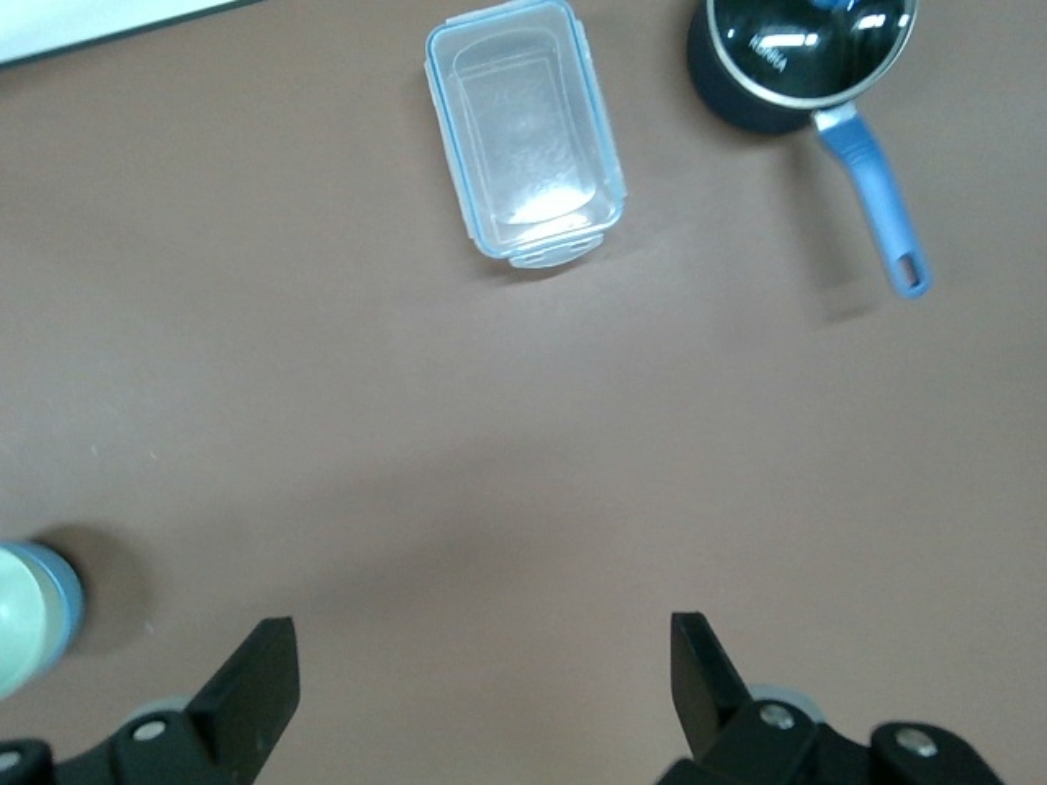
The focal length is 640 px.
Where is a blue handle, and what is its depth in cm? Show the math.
Location: (844, 131)
Opposite edges: (835, 109), (923, 293)
Size in the image = √((923 − 835)² + (293 − 109)²) = 204 px
Real size ≈ 17.2 cm
Depth = focal length × real size / size in the image = 640 × 17.2 / 204 = 54.0 cm
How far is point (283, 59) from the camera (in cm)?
59.2
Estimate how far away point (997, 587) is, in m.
0.623
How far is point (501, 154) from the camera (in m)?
0.553
